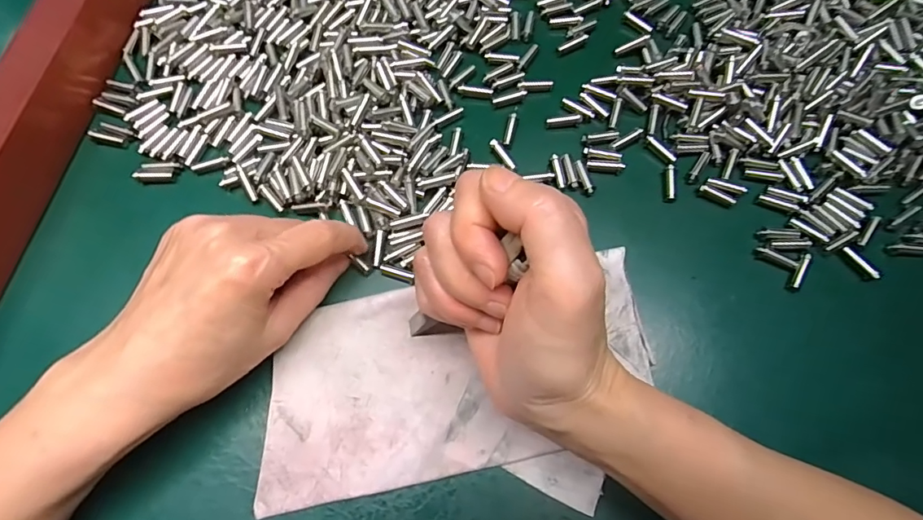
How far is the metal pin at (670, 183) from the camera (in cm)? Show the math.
Edges: (669, 164), (669, 201)
Real size ≈ 2.1 cm
Apparent size = 201 - 164 = 37 px
Focal length ≈ 490 px
Distance = focal length * real size / apparent size = 490 * 2.1 / 37 = 27.8 cm
